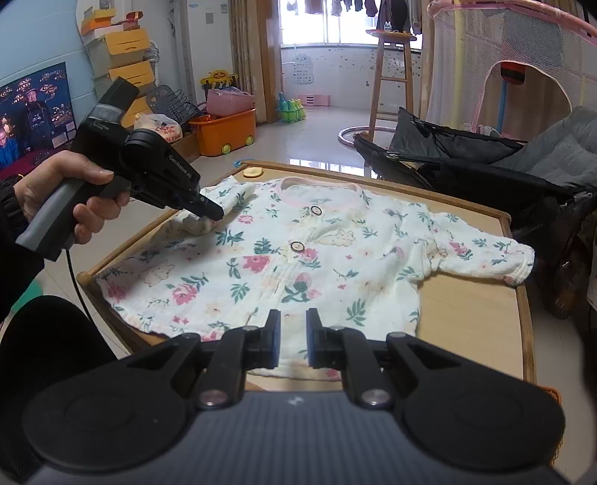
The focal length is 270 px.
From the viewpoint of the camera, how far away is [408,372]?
2.51 inches

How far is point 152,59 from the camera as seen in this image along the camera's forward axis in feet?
5.34

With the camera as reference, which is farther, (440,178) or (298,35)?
(298,35)

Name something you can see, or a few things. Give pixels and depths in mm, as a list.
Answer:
- wooden worktop [469, 321]: 211 mm

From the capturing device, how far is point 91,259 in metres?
1.07

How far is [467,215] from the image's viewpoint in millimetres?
353

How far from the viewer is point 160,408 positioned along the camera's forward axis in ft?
0.15

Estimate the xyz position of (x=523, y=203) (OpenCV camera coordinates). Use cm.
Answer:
(48.7, -9.7, 43.2)

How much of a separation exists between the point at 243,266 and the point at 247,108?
2.12m

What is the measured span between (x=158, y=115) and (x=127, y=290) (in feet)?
6.51

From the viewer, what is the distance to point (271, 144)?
7.137 ft

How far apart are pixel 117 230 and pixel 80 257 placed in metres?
0.26

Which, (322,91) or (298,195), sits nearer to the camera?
(298,195)

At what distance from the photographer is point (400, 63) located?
298.3cm

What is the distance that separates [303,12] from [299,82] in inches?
45.30

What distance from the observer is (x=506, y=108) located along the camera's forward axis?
60.90 inches

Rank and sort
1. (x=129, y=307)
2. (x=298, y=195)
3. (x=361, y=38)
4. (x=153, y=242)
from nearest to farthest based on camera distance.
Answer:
(x=129, y=307) → (x=153, y=242) → (x=298, y=195) → (x=361, y=38)

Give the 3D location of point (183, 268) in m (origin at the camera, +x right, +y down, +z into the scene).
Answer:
(-0.117, 0.020, 0.277)
